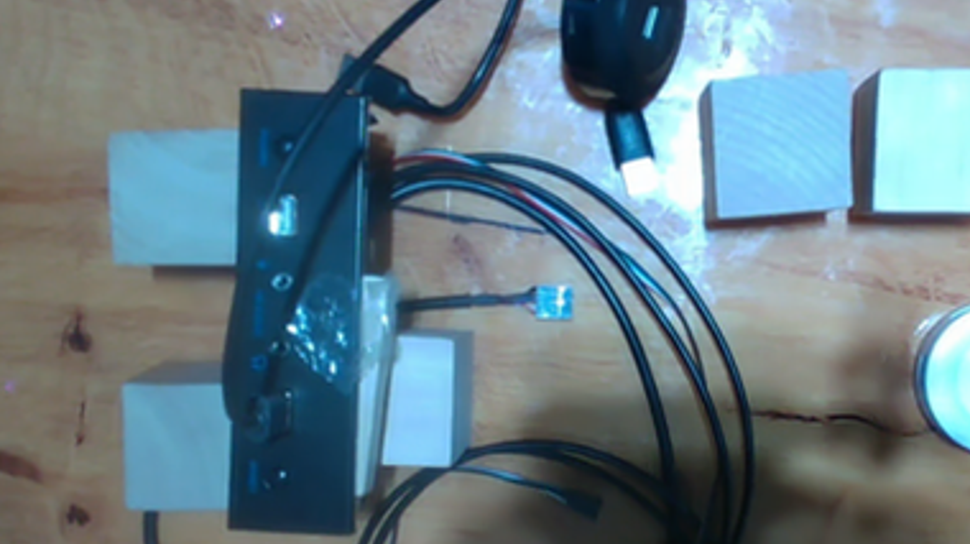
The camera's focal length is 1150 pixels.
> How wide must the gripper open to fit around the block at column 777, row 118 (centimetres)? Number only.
5.2
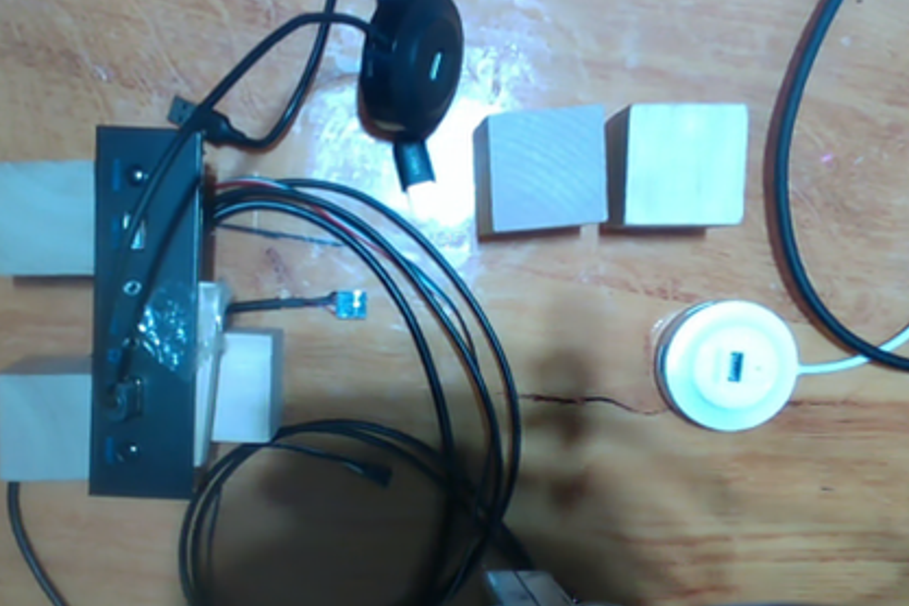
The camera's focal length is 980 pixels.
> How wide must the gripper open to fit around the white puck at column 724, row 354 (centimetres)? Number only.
6.2
